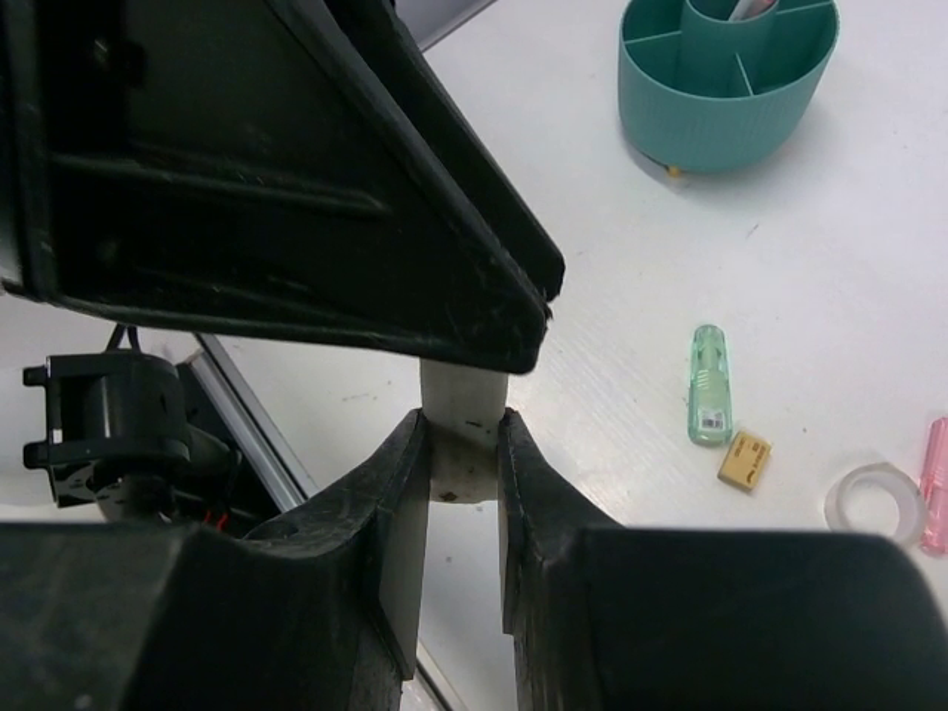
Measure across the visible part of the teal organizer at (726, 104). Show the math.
Physical size ≈ 13.7 cm
Edge pixels: (618, 86), (816, 86)
Apparent size = 816 − 618 = 198 px
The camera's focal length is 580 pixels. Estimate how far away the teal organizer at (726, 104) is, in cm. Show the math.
Depth = focal length × physical size / apparent size = 580 × 13.7 / 198 = 40.1 cm
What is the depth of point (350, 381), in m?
0.454
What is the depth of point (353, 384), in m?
0.453
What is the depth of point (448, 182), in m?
0.099
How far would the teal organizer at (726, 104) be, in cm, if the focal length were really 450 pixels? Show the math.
Depth = focal length × physical size / apparent size = 450 × 13.7 / 198 = 31.1 cm
